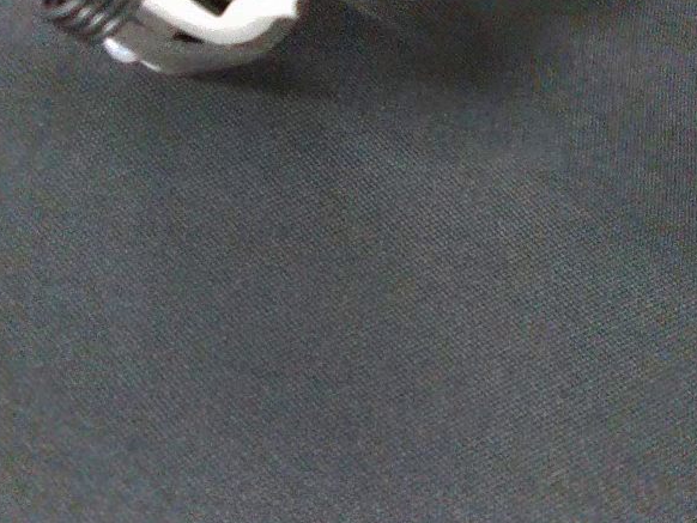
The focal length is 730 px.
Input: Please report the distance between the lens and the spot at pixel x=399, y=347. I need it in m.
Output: 0.122 metres
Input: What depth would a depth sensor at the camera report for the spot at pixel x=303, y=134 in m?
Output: 0.132 metres
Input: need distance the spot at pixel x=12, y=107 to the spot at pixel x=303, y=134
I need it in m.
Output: 0.050 metres
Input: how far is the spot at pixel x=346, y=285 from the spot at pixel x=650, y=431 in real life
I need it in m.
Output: 0.056 metres
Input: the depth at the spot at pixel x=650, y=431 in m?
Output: 0.123 metres
